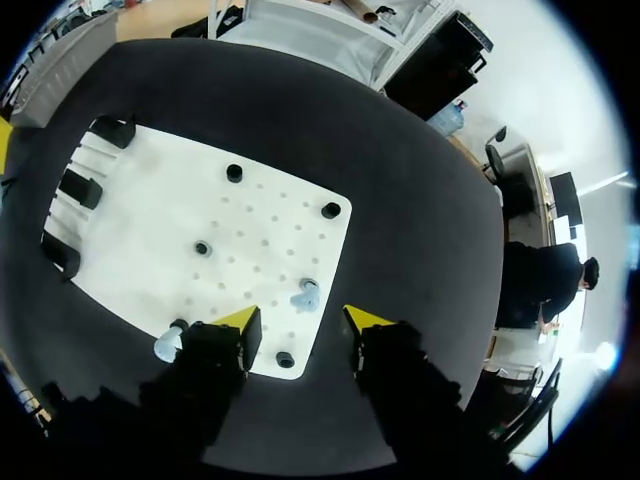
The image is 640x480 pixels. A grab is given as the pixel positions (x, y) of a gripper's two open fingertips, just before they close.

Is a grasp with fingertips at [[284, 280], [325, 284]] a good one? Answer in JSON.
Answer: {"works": true}

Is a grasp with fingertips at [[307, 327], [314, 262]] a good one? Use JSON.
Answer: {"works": true}

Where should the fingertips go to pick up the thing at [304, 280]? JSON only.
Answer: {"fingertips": [[306, 326], [310, 263]]}

